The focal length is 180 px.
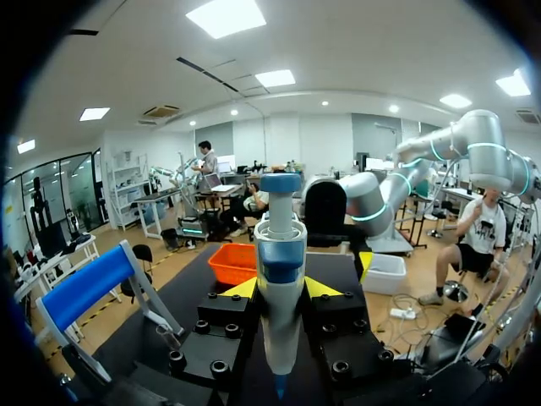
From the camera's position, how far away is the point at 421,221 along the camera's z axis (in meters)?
1.86

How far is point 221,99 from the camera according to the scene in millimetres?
3248

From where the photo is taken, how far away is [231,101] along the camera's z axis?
337.0 cm

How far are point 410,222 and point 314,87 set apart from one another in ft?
10.88

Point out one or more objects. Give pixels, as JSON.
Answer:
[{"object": "pipette", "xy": [281, 280]}]

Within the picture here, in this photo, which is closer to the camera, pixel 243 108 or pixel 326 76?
pixel 326 76

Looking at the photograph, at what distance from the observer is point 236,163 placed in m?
5.55

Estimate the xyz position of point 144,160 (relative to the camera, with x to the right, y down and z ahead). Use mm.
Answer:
(-3752, -1435, 3848)

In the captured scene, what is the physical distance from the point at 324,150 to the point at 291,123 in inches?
48.22

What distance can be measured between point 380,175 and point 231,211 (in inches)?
124.87

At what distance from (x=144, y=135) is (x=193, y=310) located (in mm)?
5442

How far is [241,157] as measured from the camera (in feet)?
17.92

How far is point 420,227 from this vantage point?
6.156ft

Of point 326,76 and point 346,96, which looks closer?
point 326,76

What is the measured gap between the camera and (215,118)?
15.112 ft

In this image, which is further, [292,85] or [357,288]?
[292,85]

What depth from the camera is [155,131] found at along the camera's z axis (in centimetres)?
409.7

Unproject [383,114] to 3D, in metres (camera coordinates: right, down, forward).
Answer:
(3.114, -2.894, 4.124)
